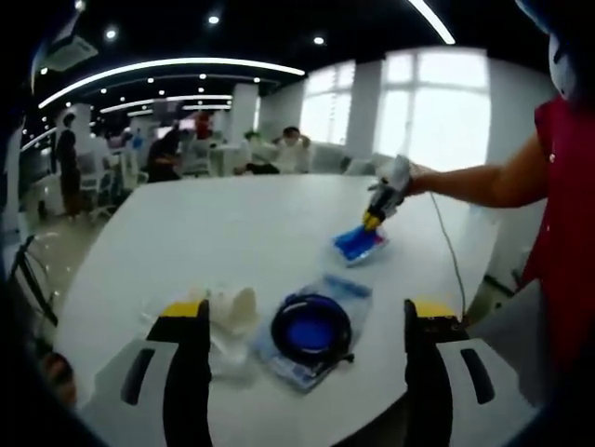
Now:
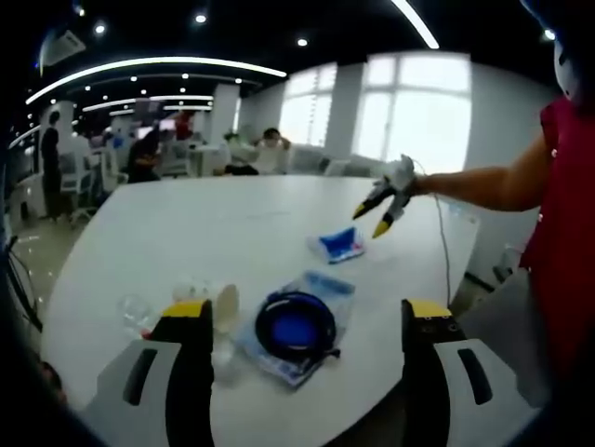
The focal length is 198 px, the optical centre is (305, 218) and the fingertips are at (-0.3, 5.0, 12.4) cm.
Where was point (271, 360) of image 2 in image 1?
[285, 363]
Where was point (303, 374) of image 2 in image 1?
[315, 378]
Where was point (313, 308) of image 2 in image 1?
[330, 311]
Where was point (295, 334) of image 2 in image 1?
[310, 338]
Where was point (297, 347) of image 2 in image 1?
[311, 351]
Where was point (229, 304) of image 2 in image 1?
[245, 307]
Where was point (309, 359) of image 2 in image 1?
[322, 363]
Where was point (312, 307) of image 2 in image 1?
[329, 310]
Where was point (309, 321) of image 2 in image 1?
[324, 325]
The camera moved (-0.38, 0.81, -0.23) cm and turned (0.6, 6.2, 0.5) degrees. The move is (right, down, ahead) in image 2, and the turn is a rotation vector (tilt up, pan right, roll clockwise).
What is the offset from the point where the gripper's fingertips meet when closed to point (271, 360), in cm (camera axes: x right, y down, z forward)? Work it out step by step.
Same point in image 1: (285, 363)
Lens distortion: too large to triangulate
Depth: about 19.1 cm
Right of the camera: about -4.1 cm
Down from the camera: about 17.0 cm
Offset = (right, down, depth) - fingertips = (-4.1, 17.0, 19.1) - (-0.3, 5.0, 12.4) = (-3.8, 12.0, 6.7) cm
Would closing now pinch that exact spot? no
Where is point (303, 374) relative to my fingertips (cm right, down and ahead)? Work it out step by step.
Same point in image 1: (315, 378)
Lens distortion: too large to triangulate
Depth: about 18.2 cm
Right of the camera: about -0.2 cm
Down from the camera: about 18.6 cm
Offset = (right, down, depth) - fingertips = (-0.2, 18.6, 18.2) - (-0.3, 5.0, 12.4) = (0.1, 13.6, 5.8) cm
Would closing now pinch that exact spot? no
